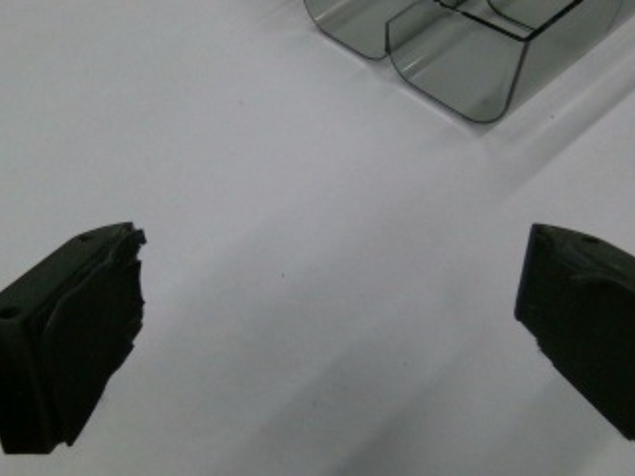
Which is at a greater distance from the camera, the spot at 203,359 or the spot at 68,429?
spot at 203,359

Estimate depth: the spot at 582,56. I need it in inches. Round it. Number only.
7

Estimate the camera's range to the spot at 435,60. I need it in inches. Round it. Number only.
7

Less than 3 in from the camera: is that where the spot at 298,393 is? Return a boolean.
False

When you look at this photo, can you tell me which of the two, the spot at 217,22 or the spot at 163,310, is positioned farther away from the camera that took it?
spot at 217,22

